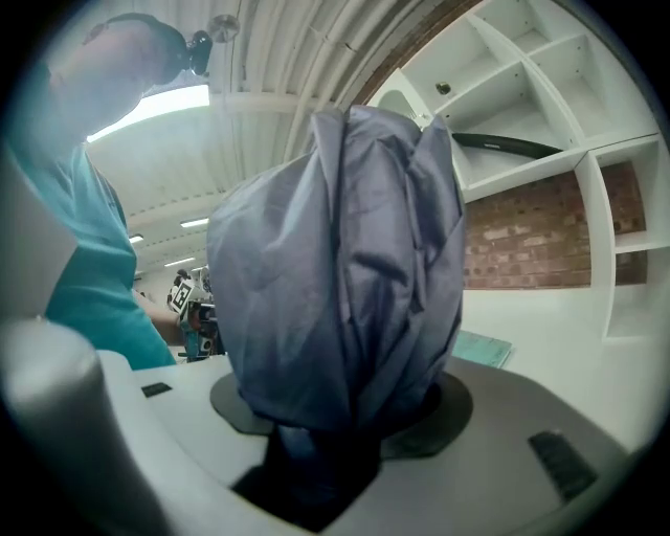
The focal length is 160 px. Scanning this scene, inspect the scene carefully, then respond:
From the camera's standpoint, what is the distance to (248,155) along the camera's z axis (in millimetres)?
1772

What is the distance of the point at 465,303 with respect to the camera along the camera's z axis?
645mm

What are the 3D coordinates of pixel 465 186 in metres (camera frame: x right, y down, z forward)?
(0.405, -0.258, 0.389)

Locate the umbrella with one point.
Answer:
[347,272]

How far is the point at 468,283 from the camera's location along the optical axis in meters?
0.70

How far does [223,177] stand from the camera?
200.7 centimetres

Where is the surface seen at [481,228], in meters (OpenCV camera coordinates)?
(0.675, -0.186, 0.584)

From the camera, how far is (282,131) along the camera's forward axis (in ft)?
5.00

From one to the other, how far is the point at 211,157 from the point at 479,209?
2.80 m

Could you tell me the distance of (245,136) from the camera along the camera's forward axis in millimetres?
1430

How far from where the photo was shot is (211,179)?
6.353 ft

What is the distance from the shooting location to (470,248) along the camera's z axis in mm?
655
